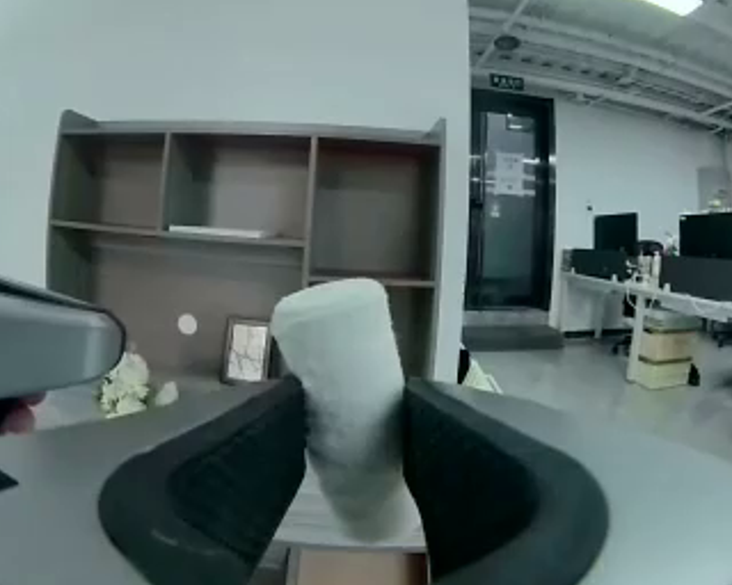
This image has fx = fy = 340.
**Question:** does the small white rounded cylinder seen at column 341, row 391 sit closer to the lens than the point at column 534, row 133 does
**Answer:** Yes

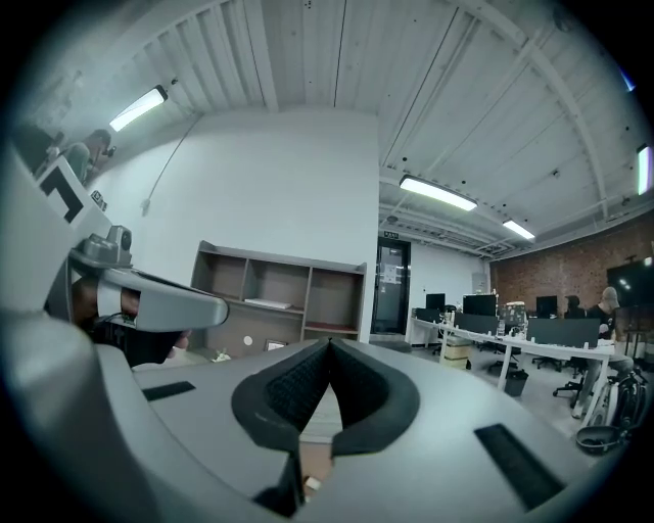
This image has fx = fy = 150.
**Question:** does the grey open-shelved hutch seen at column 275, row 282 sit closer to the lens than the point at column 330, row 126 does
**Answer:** Yes

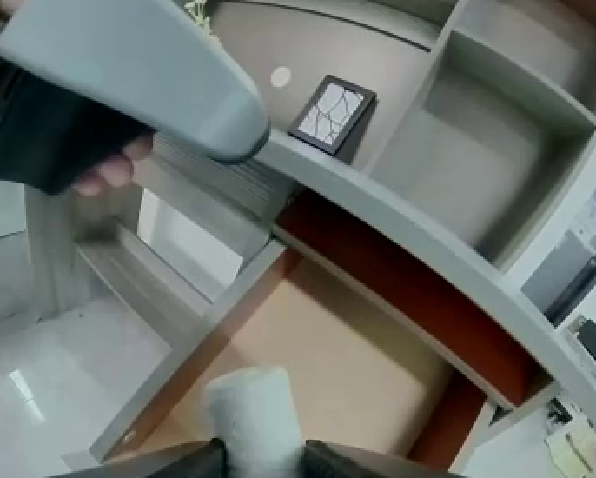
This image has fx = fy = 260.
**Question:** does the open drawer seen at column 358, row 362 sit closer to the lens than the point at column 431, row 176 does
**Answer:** Yes

